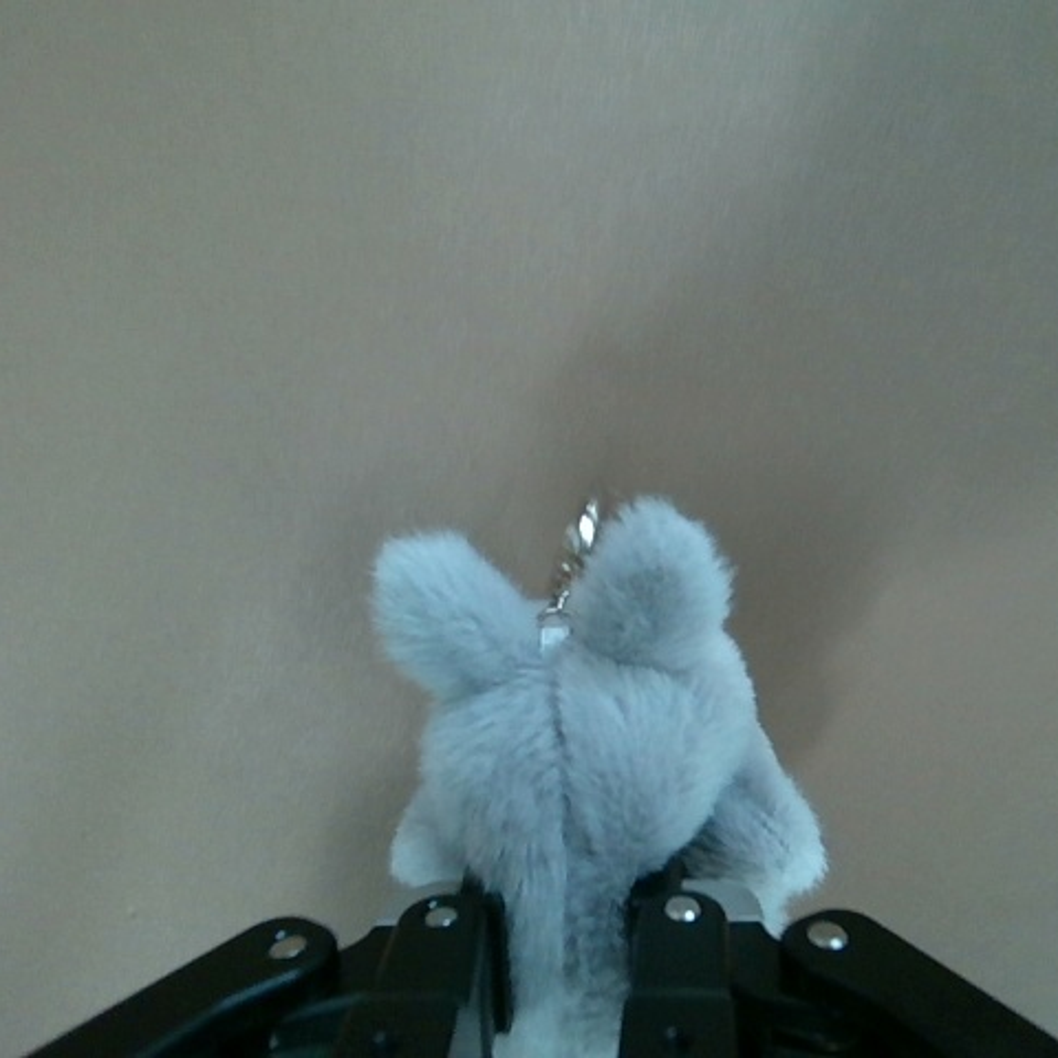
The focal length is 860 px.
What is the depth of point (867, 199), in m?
0.19
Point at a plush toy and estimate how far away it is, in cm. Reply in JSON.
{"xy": [591, 706], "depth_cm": 13.2}
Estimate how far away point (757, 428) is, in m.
0.20
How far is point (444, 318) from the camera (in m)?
0.19
